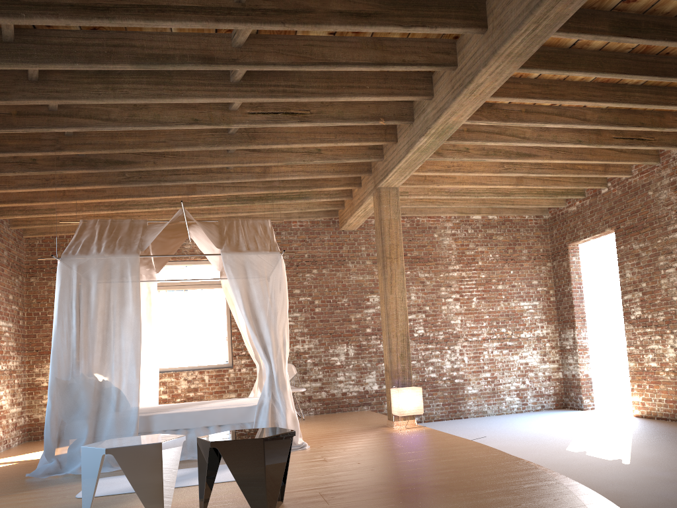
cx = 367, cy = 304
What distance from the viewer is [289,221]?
394 inches

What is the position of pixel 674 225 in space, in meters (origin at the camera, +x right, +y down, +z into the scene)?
(4.30, -1.11, 8.17)

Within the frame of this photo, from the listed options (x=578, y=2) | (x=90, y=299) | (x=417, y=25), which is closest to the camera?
(x=578, y=2)

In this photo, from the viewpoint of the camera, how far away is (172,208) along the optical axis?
8.35m

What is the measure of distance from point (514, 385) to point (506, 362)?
0.45 meters

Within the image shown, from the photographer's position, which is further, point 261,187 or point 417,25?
point 261,187

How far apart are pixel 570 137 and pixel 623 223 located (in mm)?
2494

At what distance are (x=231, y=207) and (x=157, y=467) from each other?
6.25 meters

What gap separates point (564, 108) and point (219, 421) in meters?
5.16

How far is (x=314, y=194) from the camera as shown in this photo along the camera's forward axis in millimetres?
8884

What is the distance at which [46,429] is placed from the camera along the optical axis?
18.1 feet

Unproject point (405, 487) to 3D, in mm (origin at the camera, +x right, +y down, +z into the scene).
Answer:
(267, 1259, 4005)

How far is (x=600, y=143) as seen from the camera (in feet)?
24.5

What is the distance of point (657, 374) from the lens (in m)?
8.61

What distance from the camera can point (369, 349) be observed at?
10118mm

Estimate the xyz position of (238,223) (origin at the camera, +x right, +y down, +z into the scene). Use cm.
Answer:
(-155, -97, 700)

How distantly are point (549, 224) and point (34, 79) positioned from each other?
29.5ft

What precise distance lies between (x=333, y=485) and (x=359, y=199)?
5.21 m

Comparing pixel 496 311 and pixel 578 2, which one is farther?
pixel 496 311

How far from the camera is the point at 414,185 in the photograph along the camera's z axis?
28.4 feet

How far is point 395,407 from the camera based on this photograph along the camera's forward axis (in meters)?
7.18

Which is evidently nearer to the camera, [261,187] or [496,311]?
[261,187]

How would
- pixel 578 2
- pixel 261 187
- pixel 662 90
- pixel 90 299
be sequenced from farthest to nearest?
pixel 261 187 > pixel 662 90 > pixel 90 299 > pixel 578 2
